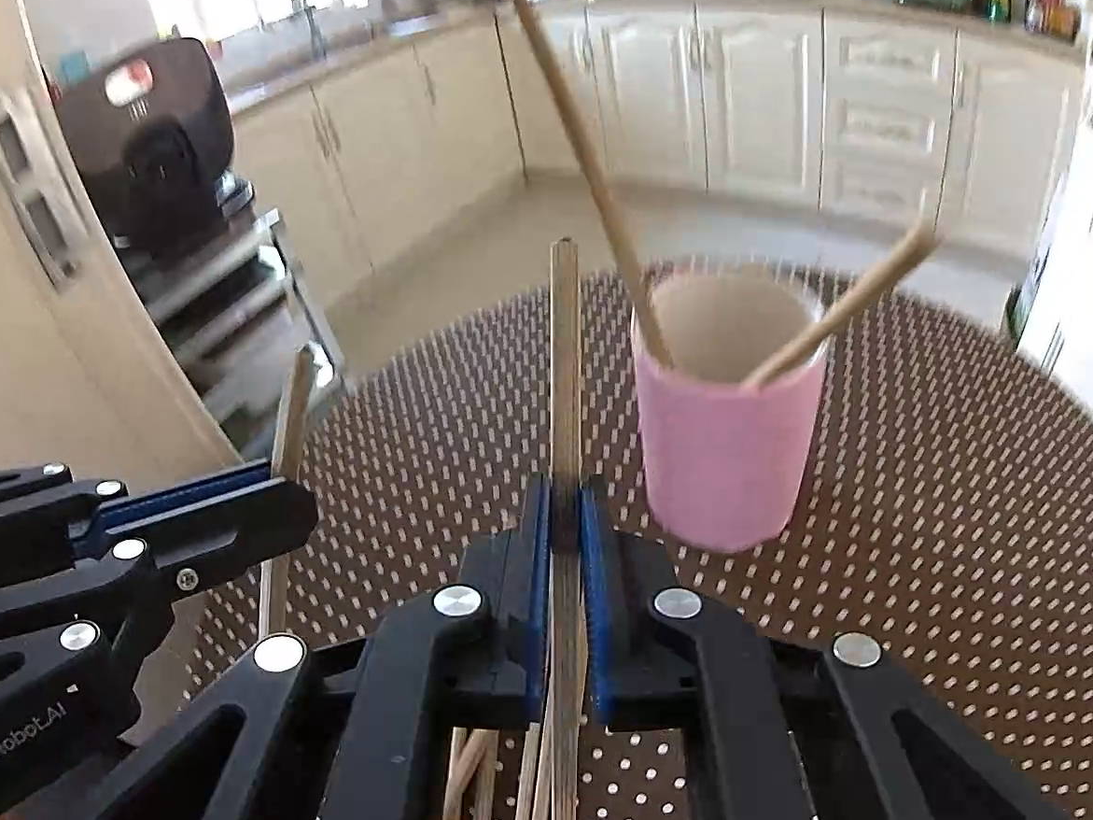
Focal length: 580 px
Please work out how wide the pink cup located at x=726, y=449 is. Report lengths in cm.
7.2
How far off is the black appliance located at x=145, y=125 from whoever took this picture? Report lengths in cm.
60.8
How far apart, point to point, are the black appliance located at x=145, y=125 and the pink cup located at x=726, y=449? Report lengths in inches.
32.6
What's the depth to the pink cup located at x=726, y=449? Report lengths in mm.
215
